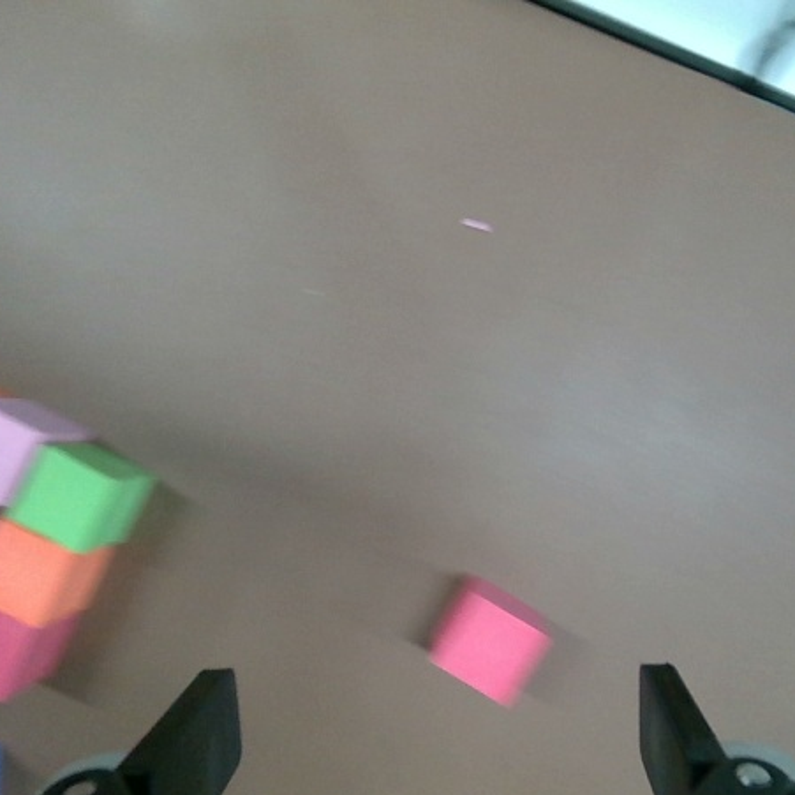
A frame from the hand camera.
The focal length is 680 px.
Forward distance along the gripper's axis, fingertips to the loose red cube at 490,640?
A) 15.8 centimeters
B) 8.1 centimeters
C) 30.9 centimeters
C) 30.9 centimeters
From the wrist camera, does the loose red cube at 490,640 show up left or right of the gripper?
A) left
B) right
B) right
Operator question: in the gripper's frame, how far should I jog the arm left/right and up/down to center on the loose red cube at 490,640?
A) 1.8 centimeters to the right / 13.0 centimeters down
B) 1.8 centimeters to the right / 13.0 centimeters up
A) 1.8 centimeters to the right / 13.0 centimeters down
